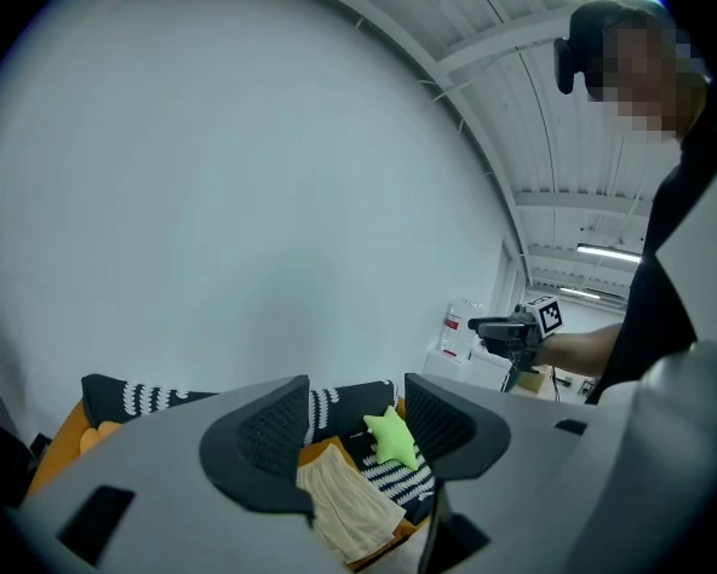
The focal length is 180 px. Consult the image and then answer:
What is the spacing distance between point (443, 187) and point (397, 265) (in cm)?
74.8

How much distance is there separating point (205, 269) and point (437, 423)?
26.88 inches

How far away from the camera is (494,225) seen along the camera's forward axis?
6.252 feet

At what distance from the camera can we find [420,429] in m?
0.07

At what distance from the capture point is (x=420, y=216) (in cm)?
103.2

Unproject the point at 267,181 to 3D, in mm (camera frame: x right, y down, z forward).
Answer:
(-320, -373, 547)

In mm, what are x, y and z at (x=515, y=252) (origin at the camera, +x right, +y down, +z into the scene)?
(3017, -659, 2870)

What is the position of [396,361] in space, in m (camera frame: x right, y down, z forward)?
(0.241, 0.469, 1.093)

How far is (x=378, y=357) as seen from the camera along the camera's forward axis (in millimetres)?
990

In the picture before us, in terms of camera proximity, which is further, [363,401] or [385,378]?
[385,378]

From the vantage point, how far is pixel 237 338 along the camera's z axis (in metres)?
0.57

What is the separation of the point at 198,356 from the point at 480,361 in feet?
8.29

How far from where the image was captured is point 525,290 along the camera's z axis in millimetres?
3743

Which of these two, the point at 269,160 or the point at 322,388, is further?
the point at 322,388

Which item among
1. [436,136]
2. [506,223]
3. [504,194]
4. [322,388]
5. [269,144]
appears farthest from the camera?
[506,223]

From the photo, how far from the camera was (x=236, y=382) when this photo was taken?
578mm

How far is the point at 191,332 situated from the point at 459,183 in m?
1.90

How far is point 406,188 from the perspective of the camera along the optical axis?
93.5 cm

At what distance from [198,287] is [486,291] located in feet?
8.22

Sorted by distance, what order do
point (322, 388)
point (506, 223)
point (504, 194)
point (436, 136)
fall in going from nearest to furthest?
1. point (322, 388)
2. point (436, 136)
3. point (504, 194)
4. point (506, 223)

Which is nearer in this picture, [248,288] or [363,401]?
[248,288]

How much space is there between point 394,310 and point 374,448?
75.3 cm

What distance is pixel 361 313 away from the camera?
2.854 feet
